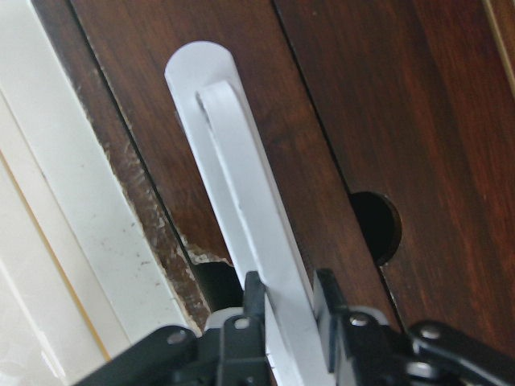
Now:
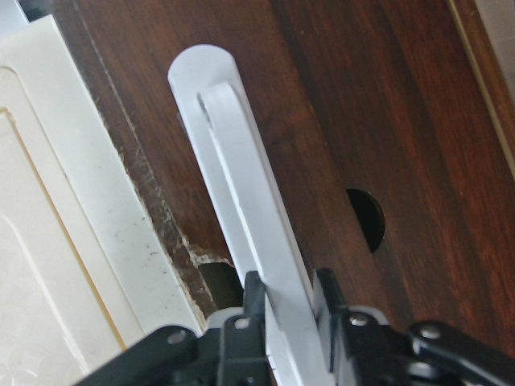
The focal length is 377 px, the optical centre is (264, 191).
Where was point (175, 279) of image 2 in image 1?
[169, 291]
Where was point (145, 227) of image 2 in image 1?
[135, 234]
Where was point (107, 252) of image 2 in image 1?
[92, 261]
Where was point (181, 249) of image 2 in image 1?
[176, 259]
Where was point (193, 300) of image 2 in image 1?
[189, 315]
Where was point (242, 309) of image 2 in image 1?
on the gripper
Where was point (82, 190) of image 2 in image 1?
[63, 193]
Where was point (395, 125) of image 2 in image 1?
[415, 121]
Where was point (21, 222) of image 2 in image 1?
out of view
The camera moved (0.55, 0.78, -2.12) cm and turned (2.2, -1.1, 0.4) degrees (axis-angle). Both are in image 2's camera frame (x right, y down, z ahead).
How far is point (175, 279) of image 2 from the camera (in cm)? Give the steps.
In image 1: (169, 291)
Lens distortion: small
With the camera's turn undone = (169, 291) rotated by (-2.2, 1.1, -0.4) degrees = (176, 307)
Shift in y = 307 − 279 = 28 px
Pixels from centre = 307 − 191 = 116 px
Depth = (focal length × move down − pixels from centre × move ahead) ÷ shift = (377 × 0.78 − 116 × (-2.12)) ÷ 28 = (294.06 − (-245.92)) ÷ 28 = 539.98 ÷ 28 = 19.3 cm
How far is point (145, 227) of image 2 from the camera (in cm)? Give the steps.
In image 1: (135, 234)
Lens distortion: small
With the camera's turn undone = (135, 234) rotated by (-2.2, 1.1, -0.4) degrees = (143, 249)
Shift in y = 249 − 227 = 22 px
Pixels from centre = 249 − 191 = 58 px
Depth = (focal length × move down − pixels from centre × move ahead) ÷ shift = (377 × 0.78 − 58 × (-2.12)) ÷ 22 = (294.06 − (-122.96)) ÷ 22 = 417.02 ÷ 22 = 19.0 cm
